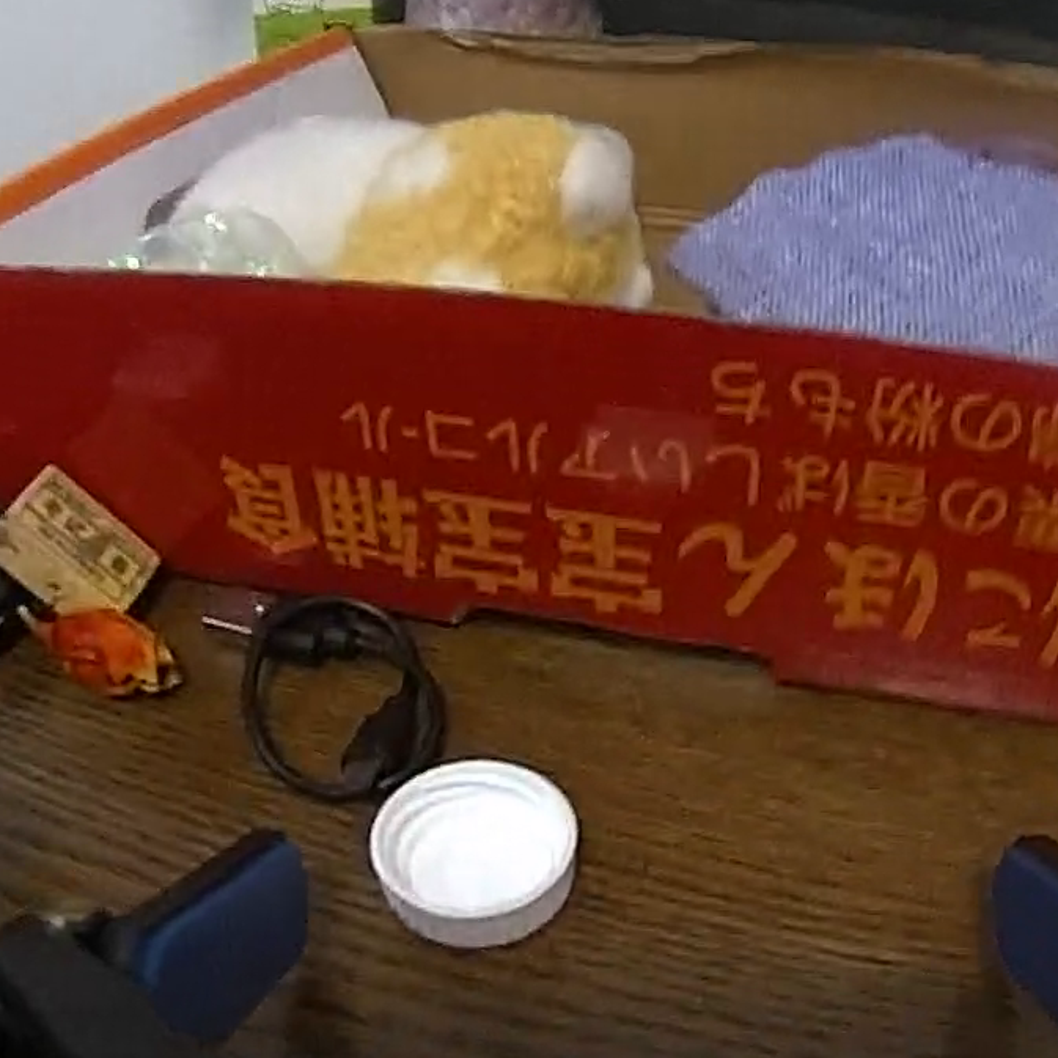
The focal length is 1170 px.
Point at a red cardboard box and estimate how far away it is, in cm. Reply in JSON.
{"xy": [750, 503], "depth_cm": 18.5}
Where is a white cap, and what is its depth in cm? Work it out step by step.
Location: (477, 852)
Opposite edges: (368, 854), (577, 854)
Size in pixels = 577 − 368 = 209 px
True size ≈ 3.1 cm
Distance from the camera = focal length × true size ÷ size in pixels = 1170 × 3.1 ÷ 209 = 17.4 cm
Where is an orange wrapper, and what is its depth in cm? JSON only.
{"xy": [118, 651], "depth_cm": 19.8}
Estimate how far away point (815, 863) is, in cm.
17.7
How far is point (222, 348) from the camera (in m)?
0.192
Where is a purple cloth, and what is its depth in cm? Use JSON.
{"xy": [986, 268], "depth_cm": 25.8}
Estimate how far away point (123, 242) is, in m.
0.272
